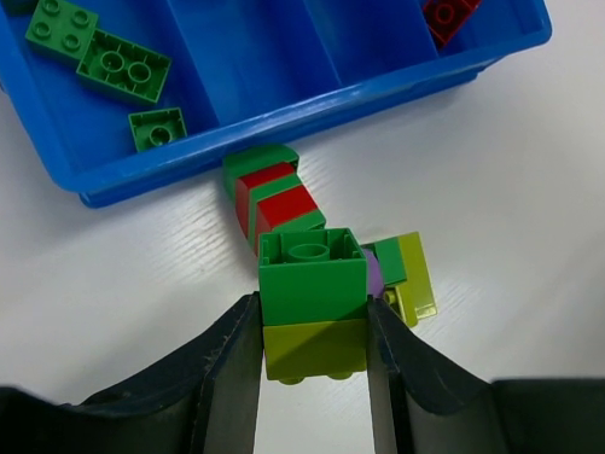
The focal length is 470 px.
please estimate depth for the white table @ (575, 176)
44.3 cm

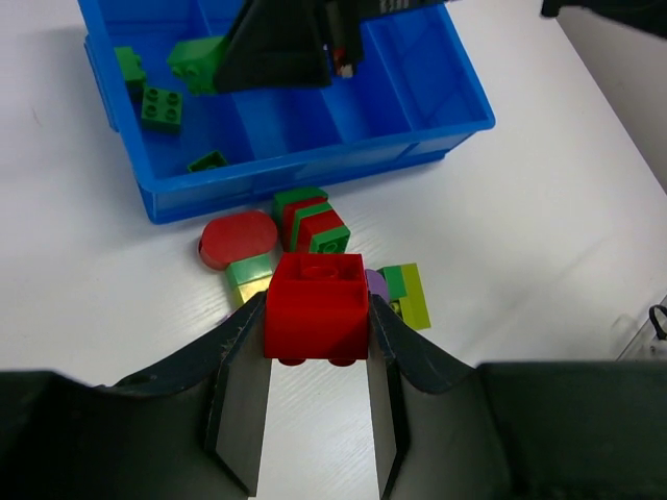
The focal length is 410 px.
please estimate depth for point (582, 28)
69.5 cm

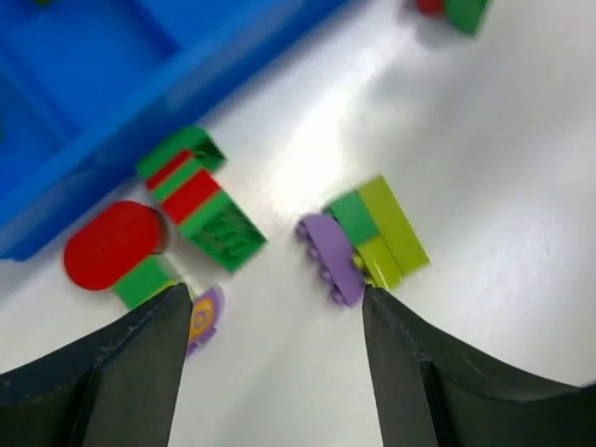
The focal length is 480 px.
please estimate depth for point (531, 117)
33.0 cm

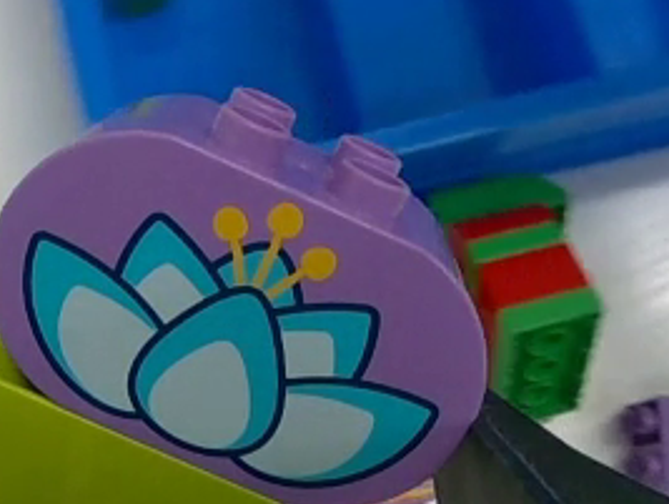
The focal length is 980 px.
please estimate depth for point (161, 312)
11.6 cm

